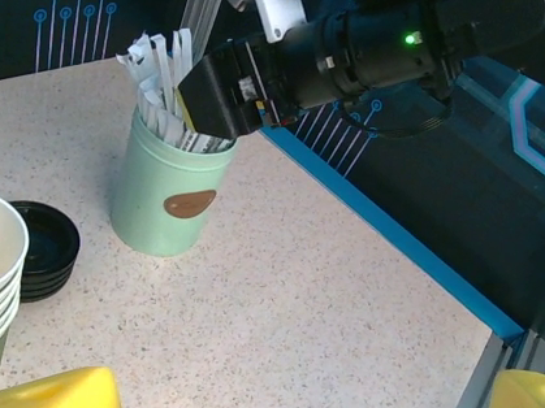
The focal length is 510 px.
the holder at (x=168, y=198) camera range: 517 millimetres
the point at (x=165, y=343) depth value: 508 millimetres
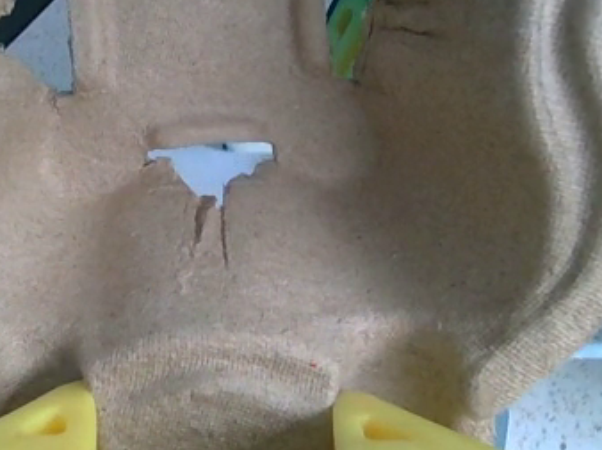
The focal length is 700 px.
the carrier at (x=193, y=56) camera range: 115 millimetres
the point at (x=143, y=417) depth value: 85 millimetres
